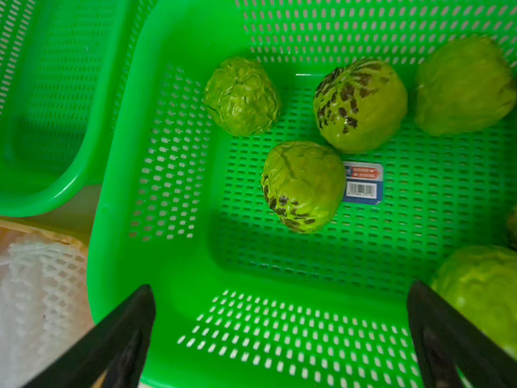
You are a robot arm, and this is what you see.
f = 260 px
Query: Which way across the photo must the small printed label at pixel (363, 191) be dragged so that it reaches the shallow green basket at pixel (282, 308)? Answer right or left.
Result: left
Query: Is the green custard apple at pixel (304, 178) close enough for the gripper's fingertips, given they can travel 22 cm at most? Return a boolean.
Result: true
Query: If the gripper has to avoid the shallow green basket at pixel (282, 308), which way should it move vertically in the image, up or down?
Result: up
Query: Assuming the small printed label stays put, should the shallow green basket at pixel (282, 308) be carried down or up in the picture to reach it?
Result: up
